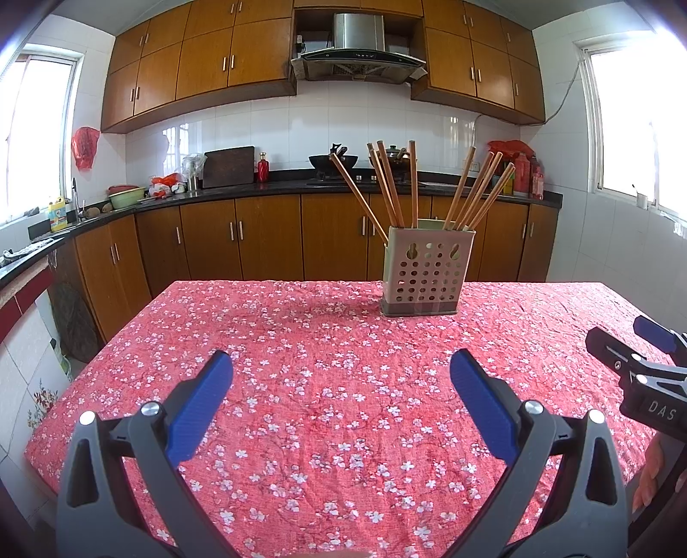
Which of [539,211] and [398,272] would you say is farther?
[539,211]

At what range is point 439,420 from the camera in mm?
220

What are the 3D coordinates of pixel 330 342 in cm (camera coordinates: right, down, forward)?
(-1.6, 8.3, 34.3)

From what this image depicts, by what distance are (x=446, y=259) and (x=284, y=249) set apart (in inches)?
48.08

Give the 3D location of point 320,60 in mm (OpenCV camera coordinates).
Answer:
(-134, -1321, 1171)

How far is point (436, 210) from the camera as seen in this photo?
145.0 centimetres

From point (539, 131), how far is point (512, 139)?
30.5 cm

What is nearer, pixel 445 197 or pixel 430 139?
pixel 445 197

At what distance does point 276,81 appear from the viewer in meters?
1.272

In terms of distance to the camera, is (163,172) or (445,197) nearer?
(445,197)

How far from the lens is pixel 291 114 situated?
1651 mm

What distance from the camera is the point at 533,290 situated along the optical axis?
492 mm

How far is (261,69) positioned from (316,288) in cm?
157.7

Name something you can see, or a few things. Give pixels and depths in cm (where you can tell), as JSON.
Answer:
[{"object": "wooden chopsticks", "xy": [414, 189]}, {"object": "tabletop", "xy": [326, 387], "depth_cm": 26.8}, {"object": "perforated utensil holder", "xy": [424, 272], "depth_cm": 37.9}]

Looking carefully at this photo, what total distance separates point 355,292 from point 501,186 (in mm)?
304

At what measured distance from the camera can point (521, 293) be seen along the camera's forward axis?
481 mm

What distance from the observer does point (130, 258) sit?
1.283m

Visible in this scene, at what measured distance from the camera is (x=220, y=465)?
0.165 m
